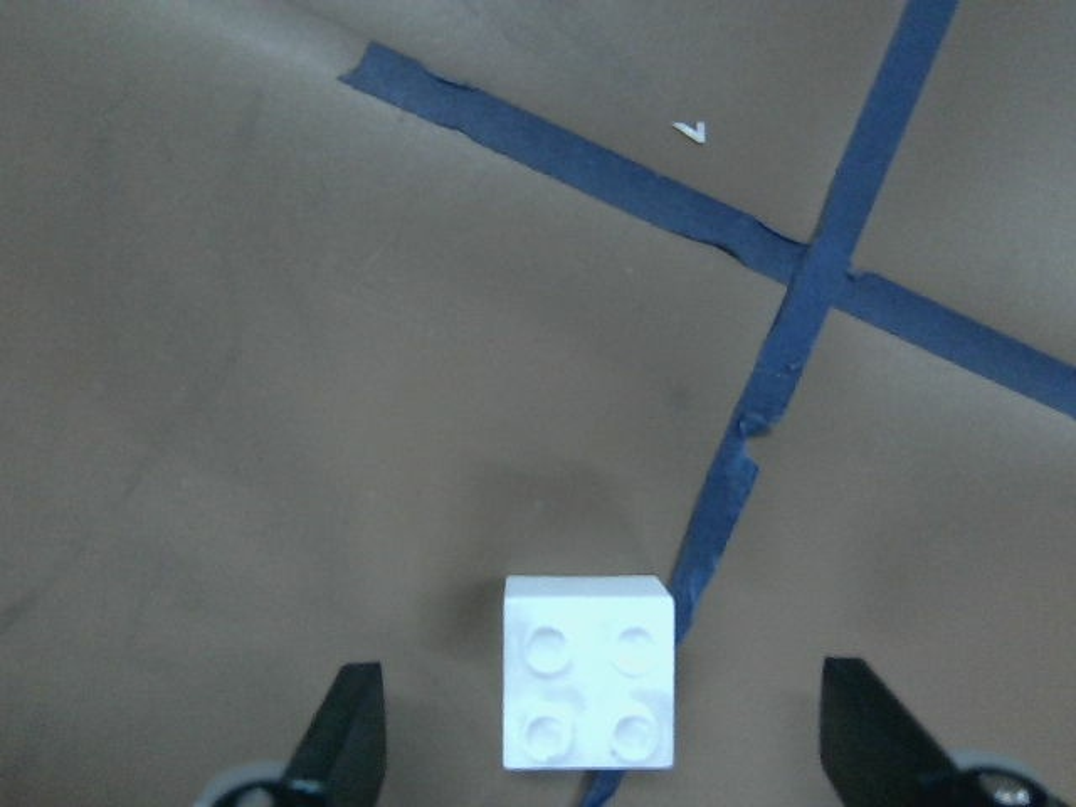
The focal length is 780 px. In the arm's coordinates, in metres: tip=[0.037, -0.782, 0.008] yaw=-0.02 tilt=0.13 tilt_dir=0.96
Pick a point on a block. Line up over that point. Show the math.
Block: at (589, 639)
Where the gripper would land: (599, 685)
Gap right in the image ≈ -0.003 m
Gap up in the image ≈ 0.015 m
Image right, in the arm's axes = (cos(yaw), sin(yaw)) = (cos(-0.02), sin(-0.02)) = (1.000, -0.020)
Image up, in the arm's axes = (-sin(yaw), cos(yaw)) = (0.020, 1.000)
Move = gap right × image right + gap up × image up = -0.003 × (1.000, -0.020) + 0.015 × (0.020, 1.000) = (-0.003, 0.015) m
Target = tip + move = (0.037, -0.782) + (-0.003, 0.015) = (0.034, -0.767) m
Length of the move = √((-0.003)² + 0.015²) = 0.015 m
Lined up to begin with (within 0.02 m)? 0.015 < 0.02, so yes
